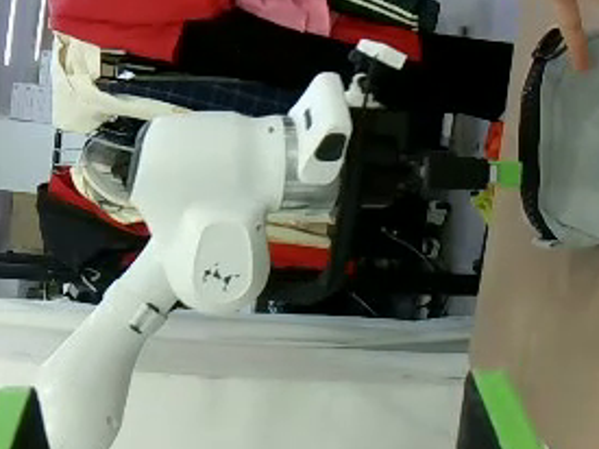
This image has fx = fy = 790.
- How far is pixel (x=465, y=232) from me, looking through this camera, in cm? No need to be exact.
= 298
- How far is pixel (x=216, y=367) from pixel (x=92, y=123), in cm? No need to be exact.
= 69
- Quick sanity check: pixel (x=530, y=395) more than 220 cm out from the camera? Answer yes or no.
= No.
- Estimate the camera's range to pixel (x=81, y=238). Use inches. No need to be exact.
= 78
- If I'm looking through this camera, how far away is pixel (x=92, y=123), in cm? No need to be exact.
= 192
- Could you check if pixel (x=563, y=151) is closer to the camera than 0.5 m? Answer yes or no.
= No.
